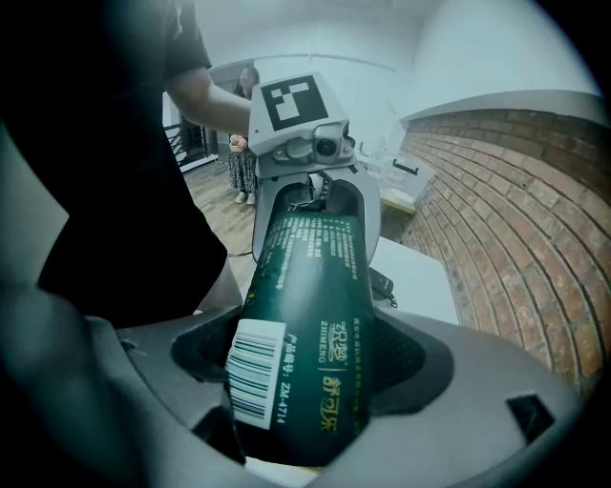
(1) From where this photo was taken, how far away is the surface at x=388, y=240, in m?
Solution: 0.529 meters.
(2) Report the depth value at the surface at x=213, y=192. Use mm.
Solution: 2093 millimeters.
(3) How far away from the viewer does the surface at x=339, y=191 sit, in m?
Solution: 0.147 meters.
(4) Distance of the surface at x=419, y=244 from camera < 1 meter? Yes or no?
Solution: Yes.
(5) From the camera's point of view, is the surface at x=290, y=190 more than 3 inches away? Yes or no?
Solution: Yes.
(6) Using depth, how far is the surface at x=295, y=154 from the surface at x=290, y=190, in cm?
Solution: 3.5 centimeters.
